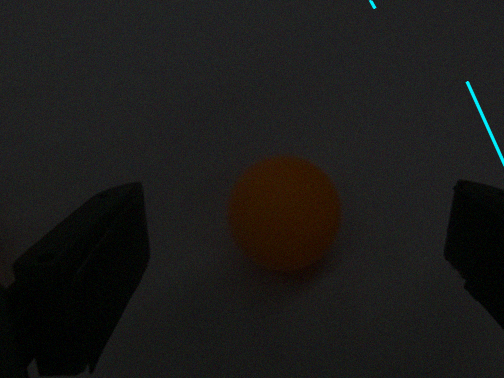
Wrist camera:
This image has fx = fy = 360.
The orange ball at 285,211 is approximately 0.038 meters in width.
